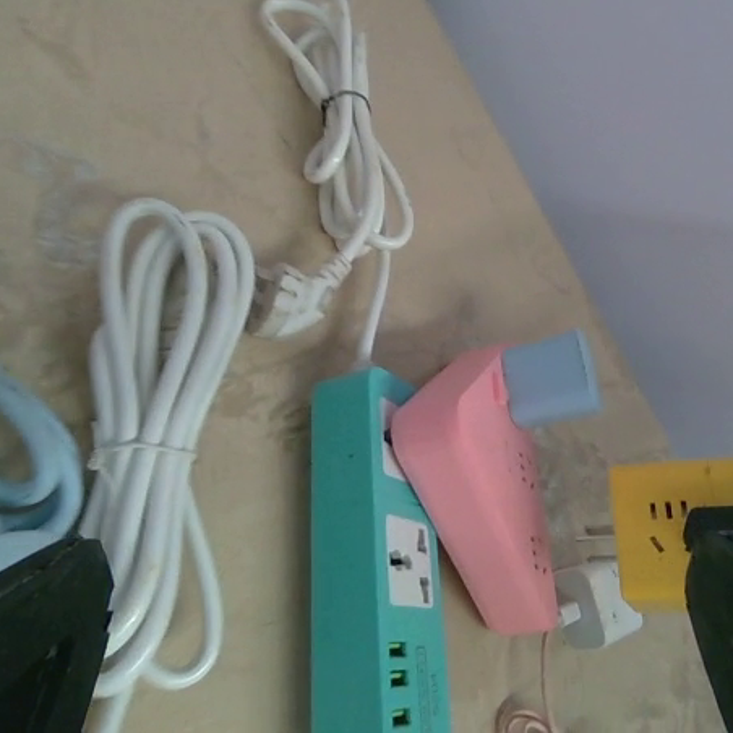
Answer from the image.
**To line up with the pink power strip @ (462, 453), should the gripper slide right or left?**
Right.

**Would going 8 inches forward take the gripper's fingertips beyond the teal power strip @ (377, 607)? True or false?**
True.

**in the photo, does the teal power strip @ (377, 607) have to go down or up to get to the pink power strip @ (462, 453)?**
Up.

